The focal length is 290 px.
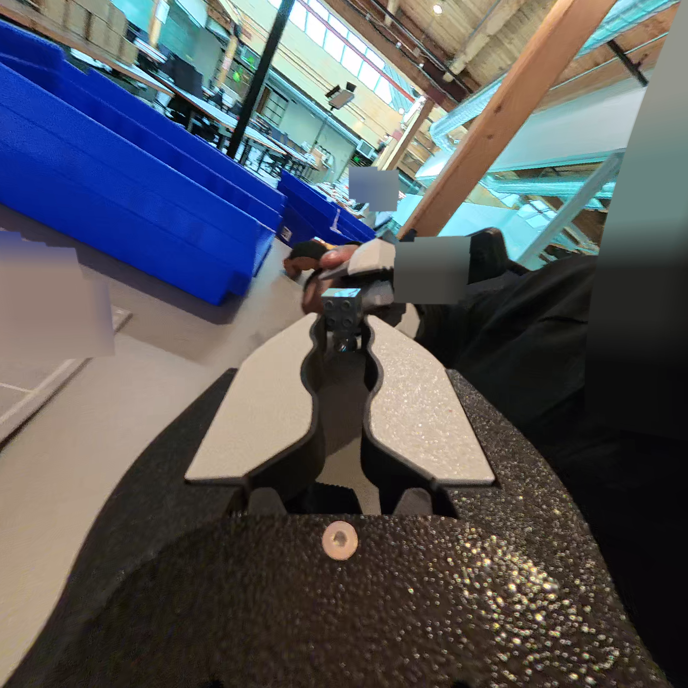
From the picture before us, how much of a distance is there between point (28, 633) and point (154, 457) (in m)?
0.098

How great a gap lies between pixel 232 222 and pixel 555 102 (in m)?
5.291

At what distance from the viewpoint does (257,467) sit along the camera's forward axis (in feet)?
0.209

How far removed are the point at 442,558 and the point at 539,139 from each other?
502.6 centimetres

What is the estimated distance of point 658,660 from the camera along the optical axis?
0.162 meters

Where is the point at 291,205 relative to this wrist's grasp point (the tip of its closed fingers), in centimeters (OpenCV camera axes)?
(-15.3, -39.2, 69.7)

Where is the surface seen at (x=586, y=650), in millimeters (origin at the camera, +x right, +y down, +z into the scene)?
(32, 41, 38)

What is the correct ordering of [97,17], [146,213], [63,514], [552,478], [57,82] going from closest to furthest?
[552,478], [63,514], [146,213], [57,82], [97,17]

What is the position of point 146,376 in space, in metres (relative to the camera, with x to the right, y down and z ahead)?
(-0.131, 0.022, 0.192)

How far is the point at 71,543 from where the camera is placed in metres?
0.116

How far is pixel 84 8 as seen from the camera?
175.5 cm

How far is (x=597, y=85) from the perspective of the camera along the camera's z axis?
3.088m

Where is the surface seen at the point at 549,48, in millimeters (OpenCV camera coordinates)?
(921, -1326, 1293)

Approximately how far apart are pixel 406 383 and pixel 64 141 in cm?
29.8

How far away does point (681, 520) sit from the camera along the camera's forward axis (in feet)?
0.590

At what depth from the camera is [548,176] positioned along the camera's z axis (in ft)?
12.883

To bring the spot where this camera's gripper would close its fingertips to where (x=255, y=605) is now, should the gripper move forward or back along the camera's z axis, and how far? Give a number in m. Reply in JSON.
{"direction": "back", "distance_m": 0.101}

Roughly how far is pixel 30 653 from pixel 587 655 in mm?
76

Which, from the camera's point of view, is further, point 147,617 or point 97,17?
point 97,17

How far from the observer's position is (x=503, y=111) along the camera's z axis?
1404 mm

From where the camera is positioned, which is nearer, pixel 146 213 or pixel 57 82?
pixel 146 213

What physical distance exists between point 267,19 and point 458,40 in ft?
10.368

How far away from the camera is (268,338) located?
0.307 metres

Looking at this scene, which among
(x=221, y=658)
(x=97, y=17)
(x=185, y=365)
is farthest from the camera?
(x=97, y=17)

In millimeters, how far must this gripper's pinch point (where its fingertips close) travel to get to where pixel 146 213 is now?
214

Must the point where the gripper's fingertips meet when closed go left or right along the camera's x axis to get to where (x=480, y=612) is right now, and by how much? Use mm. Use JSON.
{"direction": "right", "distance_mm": 20}

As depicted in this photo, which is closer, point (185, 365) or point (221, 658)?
point (221, 658)
